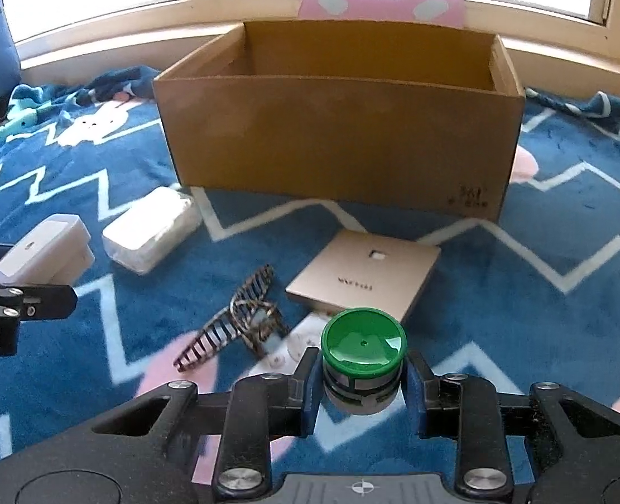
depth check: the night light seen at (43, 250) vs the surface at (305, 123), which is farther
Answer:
surface at (305, 123)
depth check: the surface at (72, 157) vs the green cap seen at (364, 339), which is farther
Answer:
surface at (72, 157)
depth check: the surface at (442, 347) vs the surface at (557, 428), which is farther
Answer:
surface at (442, 347)
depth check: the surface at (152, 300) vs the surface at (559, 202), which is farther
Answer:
surface at (559, 202)
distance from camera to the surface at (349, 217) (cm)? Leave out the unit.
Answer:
38.4
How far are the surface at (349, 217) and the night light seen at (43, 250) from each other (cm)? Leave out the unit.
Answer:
26.5
